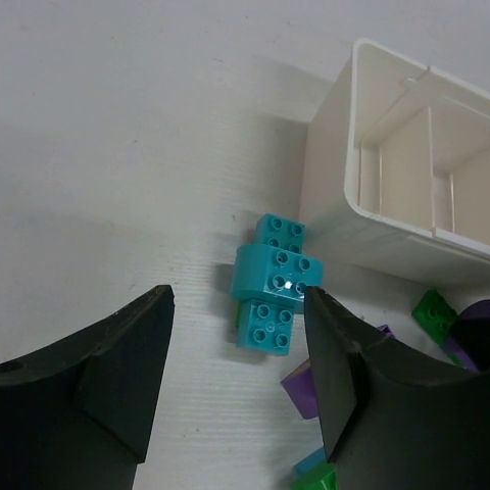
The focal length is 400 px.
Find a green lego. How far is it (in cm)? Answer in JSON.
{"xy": [433, 313], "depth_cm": 33.9}
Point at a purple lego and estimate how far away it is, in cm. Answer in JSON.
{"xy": [299, 383], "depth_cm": 27.2}
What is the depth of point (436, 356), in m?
0.34
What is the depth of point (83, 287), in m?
0.25
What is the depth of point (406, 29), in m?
0.46
